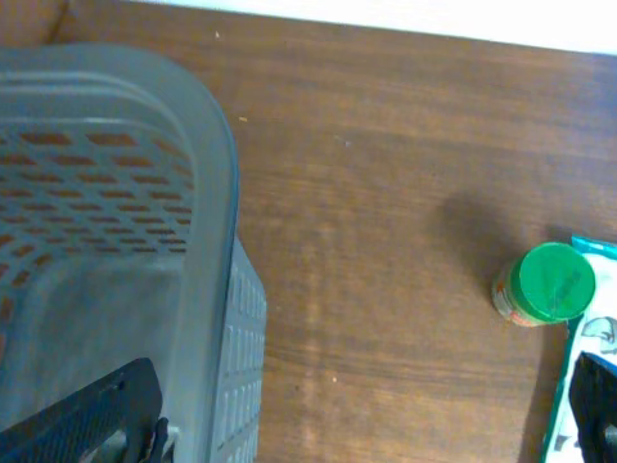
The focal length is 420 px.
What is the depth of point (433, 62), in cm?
51.8
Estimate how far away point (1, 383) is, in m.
0.374
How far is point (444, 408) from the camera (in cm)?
40.2
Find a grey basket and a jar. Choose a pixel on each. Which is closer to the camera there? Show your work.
Grey basket: pixel (107, 278), depth ≈ 41.4 cm
Jar: pixel (544, 283), depth ≈ 35.5 cm
Depths: 35.5 < 41.4
Closer to the camera: jar
